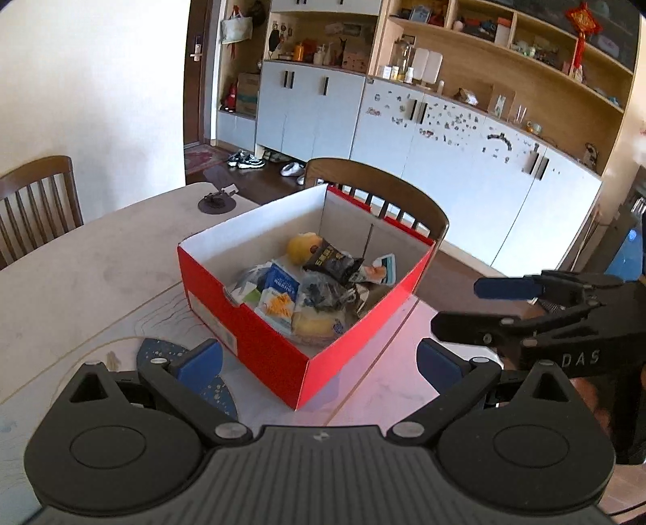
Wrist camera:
Prompt: Depth estimate for pixel (305, 45), please. (Unit: m) Tell me briefly.
Response: 2.04 m from the camera.

Prompt: Pixel (137, 366) vs pixel (231, 142), which is nearer the lens? Tell me briefly.
Response: Pixel (137, 366), I think.

Prompt: Distance between pixel (86, 130) and pixel (160, 282) please
(Unit: m) Tell me briefly.
Response: Around 0.93 m, point to point.

Prompt: What is the distance between pixel (137, 366) and pixel (231, 142), measured point to point (m)? Tell me briefly.
Response: ~2.94 m

Prompt: What's the straight distance from pixel (305, 45) over to pixel (211, 113) (m)? Tell me briefly.
Response: Roughly 1.22 m.

